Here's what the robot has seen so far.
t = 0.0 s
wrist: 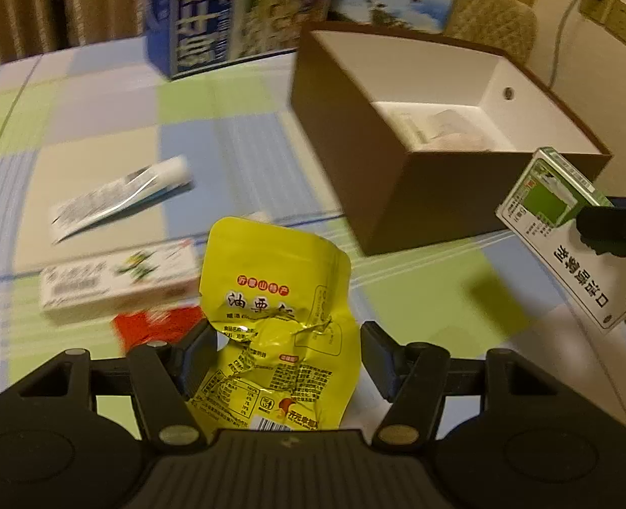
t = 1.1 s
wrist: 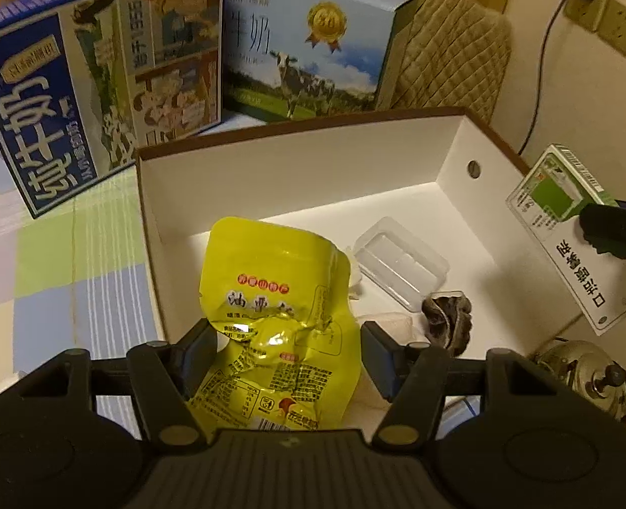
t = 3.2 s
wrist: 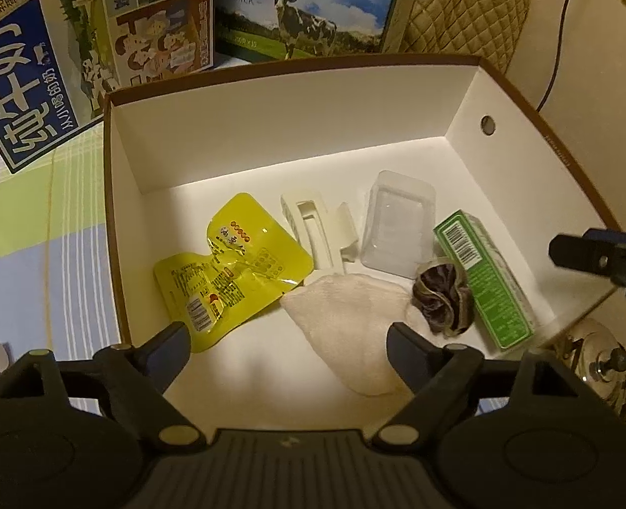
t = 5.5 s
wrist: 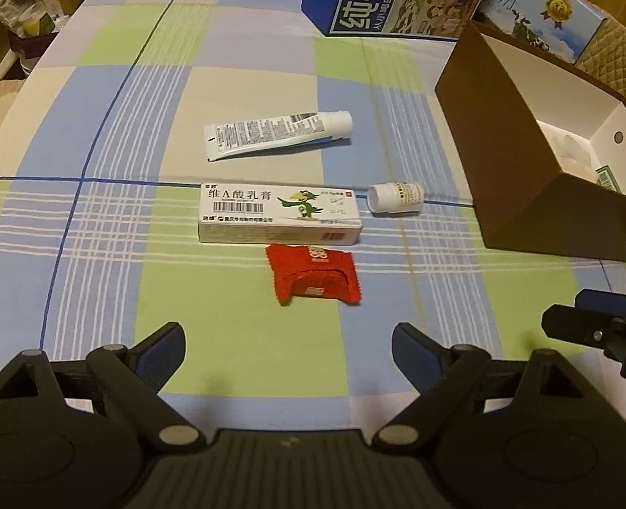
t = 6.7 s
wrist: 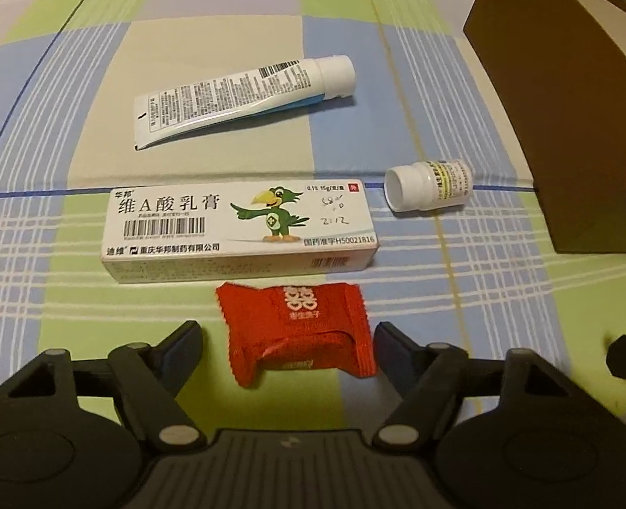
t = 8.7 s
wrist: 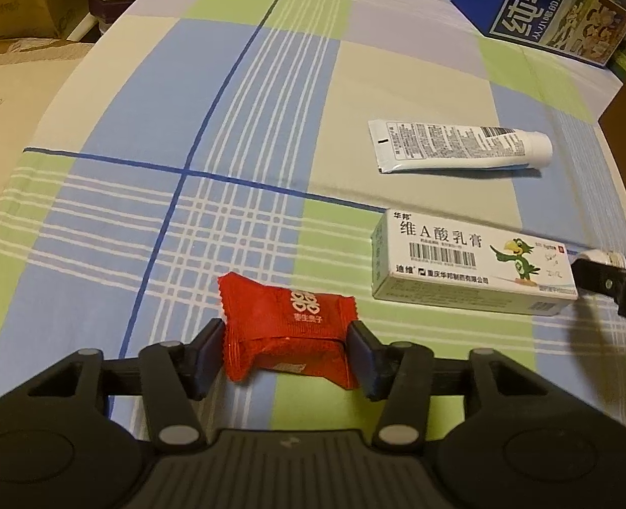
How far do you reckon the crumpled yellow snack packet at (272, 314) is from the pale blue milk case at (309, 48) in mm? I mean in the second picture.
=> 362 millimetres
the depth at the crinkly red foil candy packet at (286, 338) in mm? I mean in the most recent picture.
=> 144 millimetres
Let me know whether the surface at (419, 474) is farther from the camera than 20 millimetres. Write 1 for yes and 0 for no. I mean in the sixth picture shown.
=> 1
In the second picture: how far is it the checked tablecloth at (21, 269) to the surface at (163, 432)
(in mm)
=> 367 millimetres
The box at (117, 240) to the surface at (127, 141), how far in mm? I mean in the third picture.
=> 123 millimetres
